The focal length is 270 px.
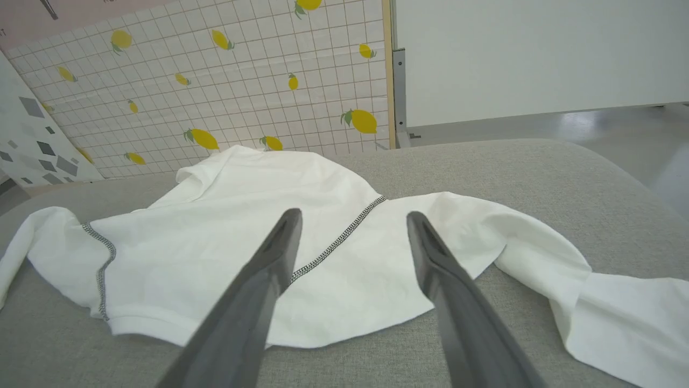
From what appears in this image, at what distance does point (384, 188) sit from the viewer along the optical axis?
336mm

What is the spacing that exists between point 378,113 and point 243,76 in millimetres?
441

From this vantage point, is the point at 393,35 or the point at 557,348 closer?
the point at 557,348

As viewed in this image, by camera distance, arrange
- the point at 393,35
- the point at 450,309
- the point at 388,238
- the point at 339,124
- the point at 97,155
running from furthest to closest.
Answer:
the point at 97,155 → the point at 339,124 → the point at 393,35 → the point at 388,238 → the point at 450,309

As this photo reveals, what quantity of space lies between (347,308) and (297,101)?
0.765 m

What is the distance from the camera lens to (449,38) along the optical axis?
0.859 m

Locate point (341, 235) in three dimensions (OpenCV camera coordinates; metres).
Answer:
(-0.003, 0.043, 0.274)

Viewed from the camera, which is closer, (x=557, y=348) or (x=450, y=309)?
(x=450, y=309)

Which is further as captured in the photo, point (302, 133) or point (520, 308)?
point (302, 133)

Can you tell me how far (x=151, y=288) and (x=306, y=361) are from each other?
168 mm

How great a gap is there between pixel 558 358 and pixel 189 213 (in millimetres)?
371

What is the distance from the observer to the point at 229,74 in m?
0.813

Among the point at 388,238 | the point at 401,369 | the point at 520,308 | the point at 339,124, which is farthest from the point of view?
the point at 339,124

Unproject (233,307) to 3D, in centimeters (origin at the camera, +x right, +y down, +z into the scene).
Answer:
(-2.8, 2.8, 6.5)

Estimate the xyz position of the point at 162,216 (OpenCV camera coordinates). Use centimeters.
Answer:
(-21.3, 2.7, 30.5)

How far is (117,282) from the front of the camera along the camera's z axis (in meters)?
0.260

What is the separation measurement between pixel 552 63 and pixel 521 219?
0.984 m

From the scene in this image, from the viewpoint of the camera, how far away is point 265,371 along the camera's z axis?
0.192m

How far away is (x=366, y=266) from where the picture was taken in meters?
0.240

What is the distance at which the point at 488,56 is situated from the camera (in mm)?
881

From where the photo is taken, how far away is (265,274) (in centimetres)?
7.7

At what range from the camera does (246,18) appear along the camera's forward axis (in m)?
0.714

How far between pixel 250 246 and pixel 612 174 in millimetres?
453
